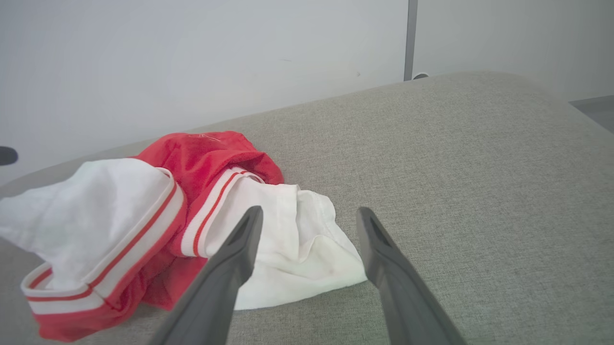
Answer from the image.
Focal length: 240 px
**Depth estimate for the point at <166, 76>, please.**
0.504 m

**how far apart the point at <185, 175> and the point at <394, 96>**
0.284 m

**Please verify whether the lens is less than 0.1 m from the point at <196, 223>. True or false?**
false

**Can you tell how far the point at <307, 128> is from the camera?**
0.314 m

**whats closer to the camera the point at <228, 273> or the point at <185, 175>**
the point at <228, 273>

